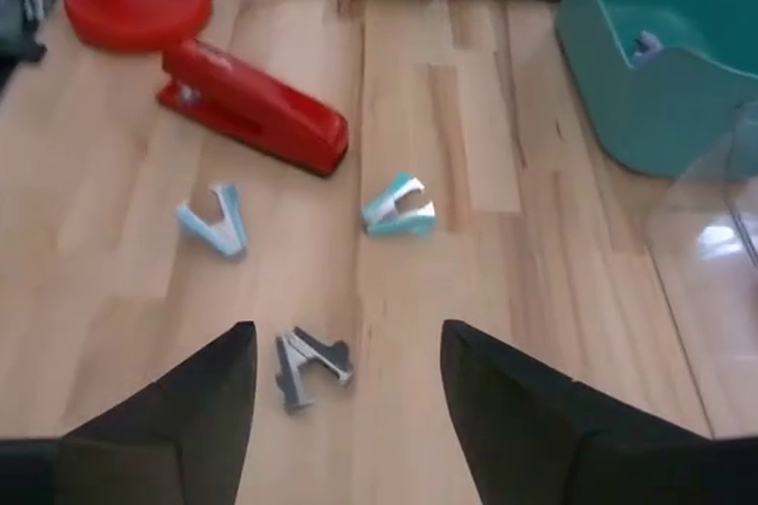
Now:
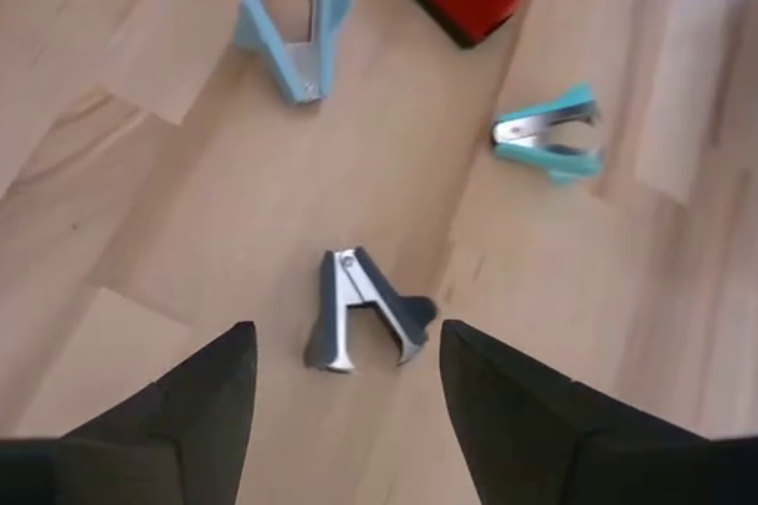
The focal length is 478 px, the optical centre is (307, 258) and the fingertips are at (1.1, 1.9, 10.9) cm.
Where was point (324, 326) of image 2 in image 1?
[286, 383]
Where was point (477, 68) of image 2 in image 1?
[340, 185]
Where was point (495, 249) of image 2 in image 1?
[392, 292]
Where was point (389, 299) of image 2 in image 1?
[323, 352]
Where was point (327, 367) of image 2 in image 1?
[295, 407]
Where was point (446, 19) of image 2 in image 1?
[305, 167]
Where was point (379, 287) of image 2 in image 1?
[314, 347]
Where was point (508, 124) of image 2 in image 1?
[370, 212]
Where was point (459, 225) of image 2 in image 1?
[362, 287]
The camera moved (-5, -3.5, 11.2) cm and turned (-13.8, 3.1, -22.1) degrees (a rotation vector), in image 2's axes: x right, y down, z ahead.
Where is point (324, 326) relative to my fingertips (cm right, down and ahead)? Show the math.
Match in image 1: (286, 383)
Lens distortion: small
With the camera's turn undone = (286, 383) rotated by (13.8, -3.1, 22.1) degrees = (239, 247)
Shift in x = 239 − 324 = -85 px
Pixels from centre = 239 − 307 = -68 px
Depth = (focal length × move right − pixels from centre × move ahead) ÷ shift = (478 × (-5) − (-68) × 11.2) ÷ (-85) = (-2390 − (-761.6)) ÷ (-85) = -1628.4 ÷ (-85) = 19.2 cm
Right of the camera = (x − centre x) × depth ÷ focal length = (324 − 307) × 19.2 ÷ 478 = 0.7 cm
Down from the camera = (y − centre y) × depth ÷ focal length = (326 − 258) × 19.2 ÷ 478 = 2.7 cm
Offset = (right, down, depth) − fingertips = (0.7, 2.7, 19.2) − (1.1, 1.9, 10.9) = (-0.4, 0.8, 8.3) cm
If I closed now, would that point be between the fingertips? no
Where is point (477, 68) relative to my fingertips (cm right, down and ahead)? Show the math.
Match in image 1: (340, 185)
Lens distortion: small
With the camera's turn undone = (340, 185) rotated by (13.8, -3.1, 22.1) degrees = (365, 78)
Shift in x = 365 − 477 = -112 px
Pixels from centre = 365 − 307 = 58 px
Depth = (focal length × move right − pixels from centre × move ahead) ÷ shift = (478 × (-5) − 58 × 11.2) ÷ (-112) = (-2390 − 649.6) ÷ (-112) = -3039.6 ÷ (-112) = 27.1 cm
Right of the camera = (x − centre x) × depth ÷ focal length = (477 − 307) × 27.1 ÷ 478 = 9.6 cm
Down from the camera = (y − centre y) × depth ÷ focal length = (68 − 258) × 27.1 ÷ 478 = -10.8 cm
Offset = (right, down, depth) − fingertips = (9.6, -10.8, 27.1) − (1.1, 1.9, 10.9) = (8.5, -12.7, 16.2) cm
If I closed now, would that point be between the fingertips? no
